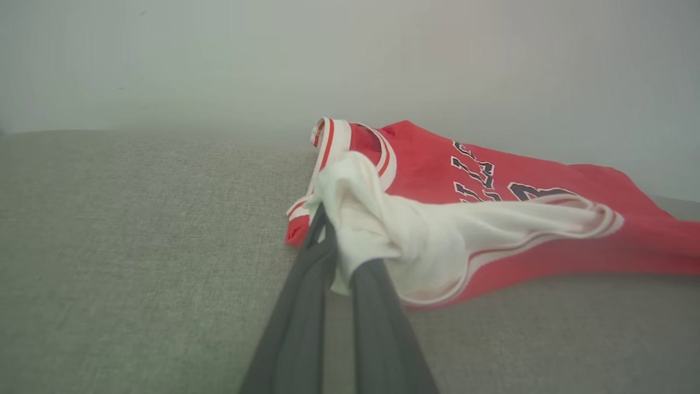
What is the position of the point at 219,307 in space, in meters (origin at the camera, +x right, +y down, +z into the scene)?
(-0.075, 0.070, 0.152)

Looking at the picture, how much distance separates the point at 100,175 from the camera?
212 mm

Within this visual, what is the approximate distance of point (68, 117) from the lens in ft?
1.440

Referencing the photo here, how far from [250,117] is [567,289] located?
1.524ft

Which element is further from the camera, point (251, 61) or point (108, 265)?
point (251, 61)

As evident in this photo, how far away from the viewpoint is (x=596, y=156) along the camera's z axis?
0.456m

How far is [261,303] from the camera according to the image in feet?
0.518

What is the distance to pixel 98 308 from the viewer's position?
14.0 centimetres

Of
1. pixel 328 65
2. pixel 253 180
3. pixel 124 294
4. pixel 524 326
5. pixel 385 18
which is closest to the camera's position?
pixel 124 294

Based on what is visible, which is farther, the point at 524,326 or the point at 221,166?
the point at 221,166

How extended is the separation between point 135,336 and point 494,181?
28.1 cm

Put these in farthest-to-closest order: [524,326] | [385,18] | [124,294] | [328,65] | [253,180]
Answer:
1. [328,65]
2. [385,18]
3. [253,180]
4. [524,326]
5. [124,294]

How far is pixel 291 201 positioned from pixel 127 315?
126 millimetres

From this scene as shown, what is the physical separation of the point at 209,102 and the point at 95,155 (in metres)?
0.236

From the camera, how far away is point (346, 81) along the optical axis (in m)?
0.398

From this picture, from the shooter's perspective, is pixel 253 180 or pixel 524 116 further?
pixel 524 116

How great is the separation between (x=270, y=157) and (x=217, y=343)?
173 millimetres

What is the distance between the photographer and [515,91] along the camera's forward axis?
1.278 ft

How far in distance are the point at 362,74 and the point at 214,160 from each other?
0.243 meters

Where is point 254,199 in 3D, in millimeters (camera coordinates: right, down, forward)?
(-77, 10, 220)

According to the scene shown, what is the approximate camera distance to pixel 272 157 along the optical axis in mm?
271

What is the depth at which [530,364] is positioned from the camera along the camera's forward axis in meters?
0.158

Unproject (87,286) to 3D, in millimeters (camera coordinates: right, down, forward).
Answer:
(-150, 58, 147)
